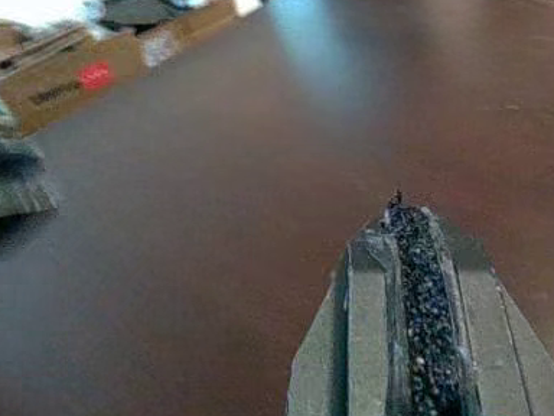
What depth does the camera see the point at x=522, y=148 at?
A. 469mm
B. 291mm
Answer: B
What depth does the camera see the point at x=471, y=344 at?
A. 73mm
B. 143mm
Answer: A
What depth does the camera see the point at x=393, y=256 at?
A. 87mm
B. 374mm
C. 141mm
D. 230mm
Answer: A
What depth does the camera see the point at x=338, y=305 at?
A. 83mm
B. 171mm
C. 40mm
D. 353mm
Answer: A
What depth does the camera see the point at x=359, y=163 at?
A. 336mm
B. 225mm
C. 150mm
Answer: A
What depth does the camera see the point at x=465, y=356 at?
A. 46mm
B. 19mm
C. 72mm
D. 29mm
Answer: C
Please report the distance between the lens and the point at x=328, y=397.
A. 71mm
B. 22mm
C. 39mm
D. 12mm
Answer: A
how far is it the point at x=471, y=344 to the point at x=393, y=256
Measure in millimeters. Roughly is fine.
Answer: 18mm.
